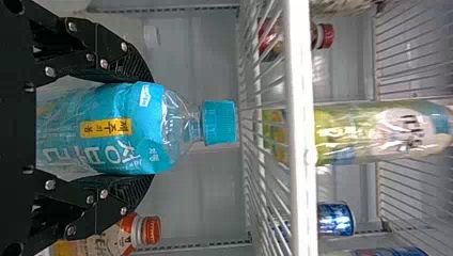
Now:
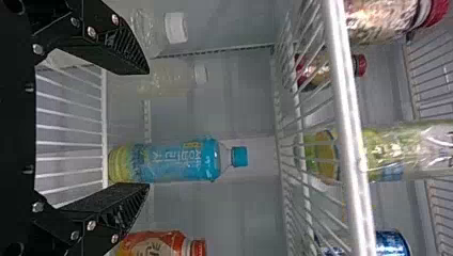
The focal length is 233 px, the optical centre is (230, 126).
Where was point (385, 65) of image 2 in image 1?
[353, 37]
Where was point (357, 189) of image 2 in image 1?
[302, 182]
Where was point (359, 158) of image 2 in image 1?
[307, 149]
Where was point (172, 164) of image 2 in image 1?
hidden
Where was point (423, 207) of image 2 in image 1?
[371, 177]
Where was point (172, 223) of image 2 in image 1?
hidden
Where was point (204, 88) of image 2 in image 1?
[162, 51]
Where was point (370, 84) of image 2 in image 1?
[335, 54]
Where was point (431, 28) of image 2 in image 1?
[400, 1]
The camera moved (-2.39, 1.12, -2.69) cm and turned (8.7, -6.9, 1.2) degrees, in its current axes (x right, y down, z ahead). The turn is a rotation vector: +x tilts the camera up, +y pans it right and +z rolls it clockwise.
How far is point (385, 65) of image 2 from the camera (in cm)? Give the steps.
Same point in image 1: (353, 37)
Lens distortion: small
Corrected for the turn = (353, 37) rotated by (-8.7, 6.9, -1.2) degrees = (383, 68)
Shift in y = 68 - 65 = 3 px, too small to triangulate
Estimated depth ~ 50.4 cm
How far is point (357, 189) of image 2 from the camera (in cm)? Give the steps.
Same point in image 1: (302, 182)
Lens distortion: small
Corrected for the turn = (302, 182) rotated by (-8.7, 6.9, -1.2) degrees = (341, 223)
Shift in y = 223 - 189 = 34 px
Pixels from centre = 223 - 126 = 97 px
Depth = (focal length * move down - pixels from centre * move ahead) / shift = (233 * 1.12 - 97 * (-2.69)) / 34 = (260.96 - (-260.93)) / 34 = 521.89 / 34 = 15.3 cm
